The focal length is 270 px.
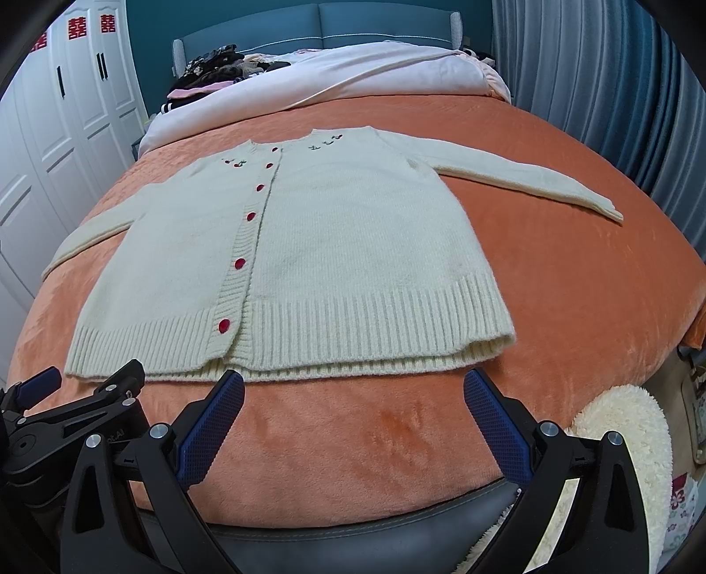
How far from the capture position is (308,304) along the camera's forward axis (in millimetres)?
228

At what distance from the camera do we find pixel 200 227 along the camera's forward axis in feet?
1.044

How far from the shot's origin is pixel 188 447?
62mm

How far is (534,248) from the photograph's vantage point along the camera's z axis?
0.272 meters

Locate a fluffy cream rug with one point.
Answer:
(627, 433)

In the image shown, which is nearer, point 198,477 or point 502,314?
point 198,477

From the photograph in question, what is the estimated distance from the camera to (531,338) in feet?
0.666

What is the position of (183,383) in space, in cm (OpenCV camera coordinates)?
(-14.4, 7.0, 19.0)

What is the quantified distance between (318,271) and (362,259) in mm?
43

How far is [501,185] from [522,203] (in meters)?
0.049

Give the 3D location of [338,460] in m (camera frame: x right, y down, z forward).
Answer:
(-0.010, 0.105, 0.158)

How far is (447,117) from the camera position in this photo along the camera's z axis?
64.1cm

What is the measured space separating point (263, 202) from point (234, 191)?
82mm

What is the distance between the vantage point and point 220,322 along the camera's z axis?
21.2 cm

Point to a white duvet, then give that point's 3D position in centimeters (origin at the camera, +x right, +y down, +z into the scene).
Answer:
(353, 80), at (-0.3, -84.3, 80.1)

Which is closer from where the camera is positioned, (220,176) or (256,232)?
(256,232)

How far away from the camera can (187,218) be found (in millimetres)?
339

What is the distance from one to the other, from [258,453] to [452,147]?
1.779ft

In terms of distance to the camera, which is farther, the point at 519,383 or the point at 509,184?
the point at 509,184
